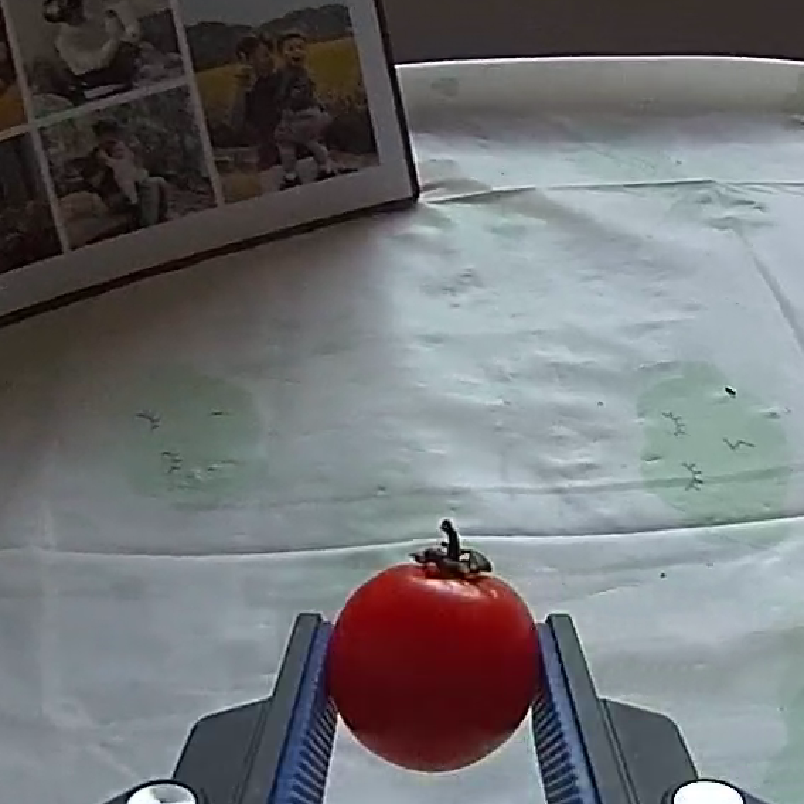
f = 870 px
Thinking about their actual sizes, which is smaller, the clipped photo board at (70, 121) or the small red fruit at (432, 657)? the small red fruit
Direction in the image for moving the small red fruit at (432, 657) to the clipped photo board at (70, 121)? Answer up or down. up
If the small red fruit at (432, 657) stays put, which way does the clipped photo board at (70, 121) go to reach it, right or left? right
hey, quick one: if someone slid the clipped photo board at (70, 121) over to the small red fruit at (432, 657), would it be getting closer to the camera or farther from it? closer
